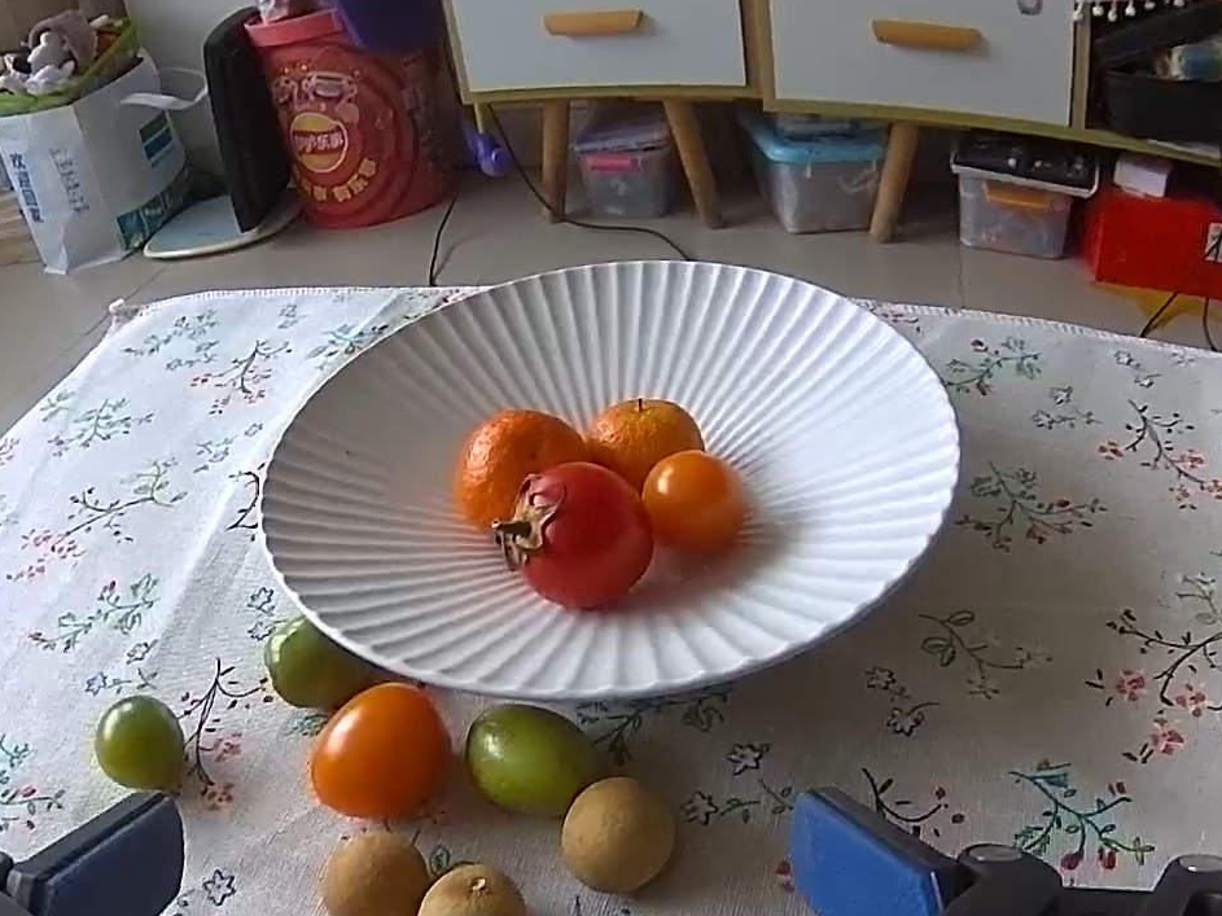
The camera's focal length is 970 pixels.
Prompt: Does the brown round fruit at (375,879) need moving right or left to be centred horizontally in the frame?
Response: Right

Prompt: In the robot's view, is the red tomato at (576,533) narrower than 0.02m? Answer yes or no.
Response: No

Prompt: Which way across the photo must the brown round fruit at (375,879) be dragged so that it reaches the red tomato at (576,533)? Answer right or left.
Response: Right

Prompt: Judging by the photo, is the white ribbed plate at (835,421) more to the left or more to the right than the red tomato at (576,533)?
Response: Right

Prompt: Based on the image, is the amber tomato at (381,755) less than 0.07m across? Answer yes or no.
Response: Yes

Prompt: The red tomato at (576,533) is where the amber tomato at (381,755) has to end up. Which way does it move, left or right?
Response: Right

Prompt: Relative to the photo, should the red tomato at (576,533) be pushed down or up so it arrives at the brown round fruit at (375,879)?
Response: Down

